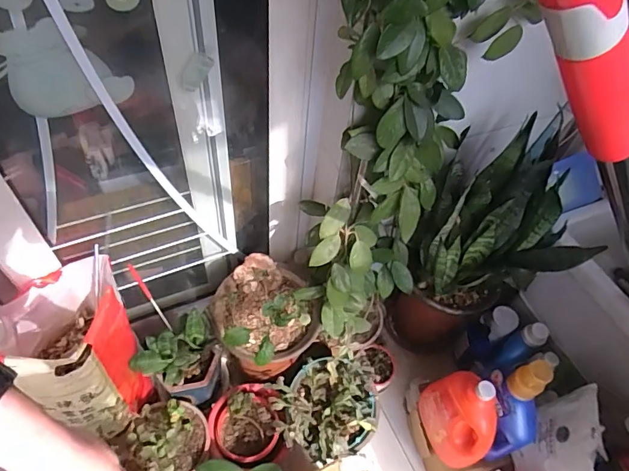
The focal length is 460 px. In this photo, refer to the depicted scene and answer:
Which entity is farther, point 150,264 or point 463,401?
point 150,264

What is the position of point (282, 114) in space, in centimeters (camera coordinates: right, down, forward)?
(-5.9, -22.8, 86.8)

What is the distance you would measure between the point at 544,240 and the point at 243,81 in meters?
0.856

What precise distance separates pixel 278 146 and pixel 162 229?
1.064 ft

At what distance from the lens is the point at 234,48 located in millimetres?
1244

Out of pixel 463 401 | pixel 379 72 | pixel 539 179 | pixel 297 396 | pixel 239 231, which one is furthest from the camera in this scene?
pixel 239 231

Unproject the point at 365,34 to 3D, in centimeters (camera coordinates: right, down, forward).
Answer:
(6.7, -26.2, 60.0)

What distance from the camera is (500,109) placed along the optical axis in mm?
929

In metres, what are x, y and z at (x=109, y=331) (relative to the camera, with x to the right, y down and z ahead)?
(-0.374, 0.175, 0.840)

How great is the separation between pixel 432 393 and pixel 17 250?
87.9 centimetres

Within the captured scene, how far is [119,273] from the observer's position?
3.558 feet

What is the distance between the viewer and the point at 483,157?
1.056 metres

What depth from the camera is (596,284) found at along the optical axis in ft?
3.482

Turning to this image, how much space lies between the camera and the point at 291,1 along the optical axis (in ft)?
2.236

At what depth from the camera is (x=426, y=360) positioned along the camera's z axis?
1.263m

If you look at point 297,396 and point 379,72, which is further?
point 297,396

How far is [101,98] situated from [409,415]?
39.20 inches

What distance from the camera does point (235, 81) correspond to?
127.4cm

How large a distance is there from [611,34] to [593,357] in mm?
1051

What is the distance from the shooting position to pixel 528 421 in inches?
34.84

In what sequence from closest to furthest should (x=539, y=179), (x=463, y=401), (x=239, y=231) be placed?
(x=539, y=179) → (x=463, y=401) → (x=239, y=231)

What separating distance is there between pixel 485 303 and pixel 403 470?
45.1cm

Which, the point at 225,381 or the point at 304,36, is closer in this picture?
the point at 304,36
